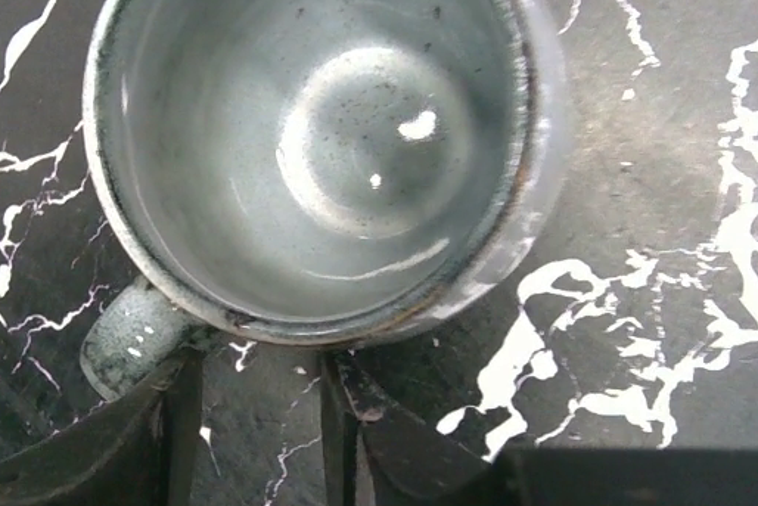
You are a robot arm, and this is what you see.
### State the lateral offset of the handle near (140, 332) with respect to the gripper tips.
Looks like 2.4 centimetres left.

